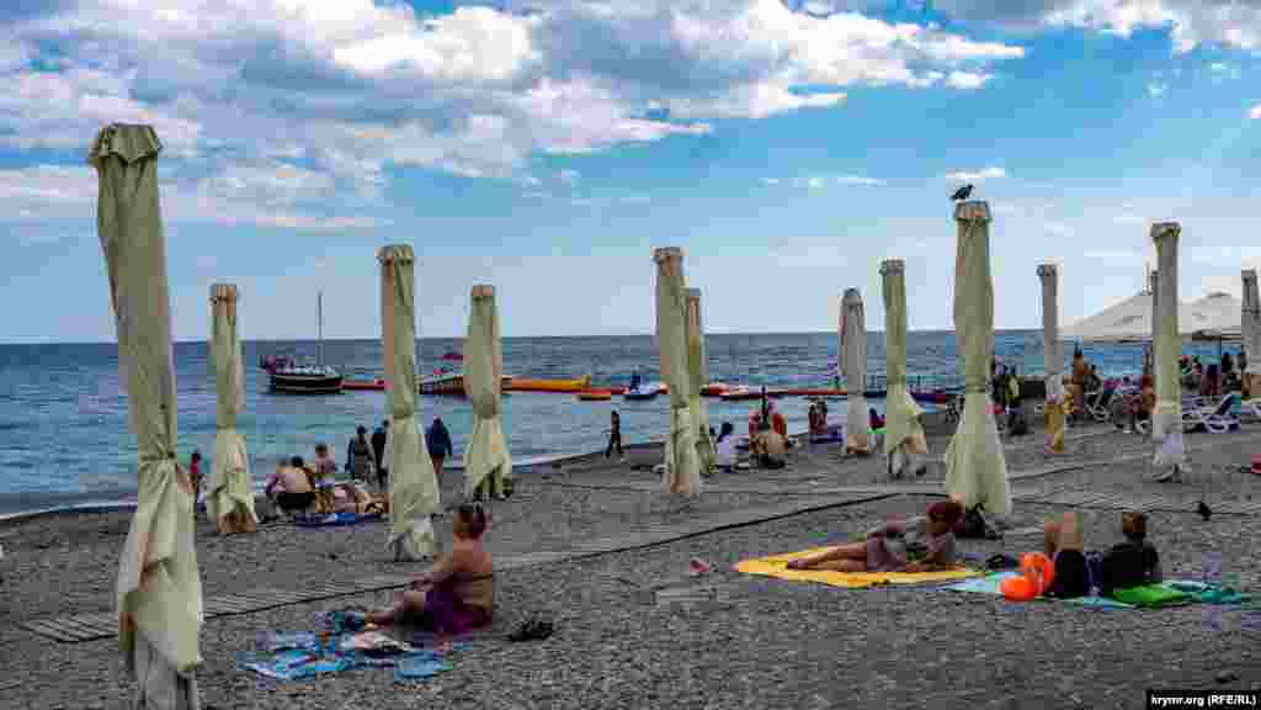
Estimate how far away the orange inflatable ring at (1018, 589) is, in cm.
761.7
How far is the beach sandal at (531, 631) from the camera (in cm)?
716.8
